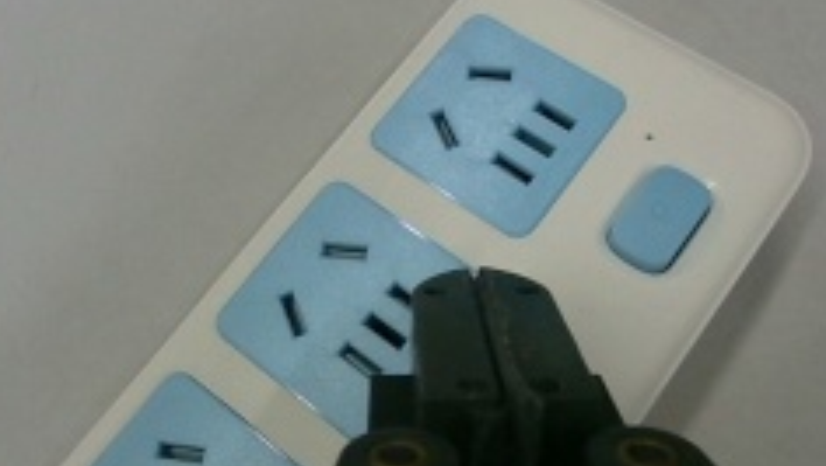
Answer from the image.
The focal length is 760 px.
In the picture, is moving to the power strip from the centre a move towards or away from the right edge?
Answer:
towards
To slide the power strip to the horizontal centre of the photo, which way should it move, left or right?
Answer:
left
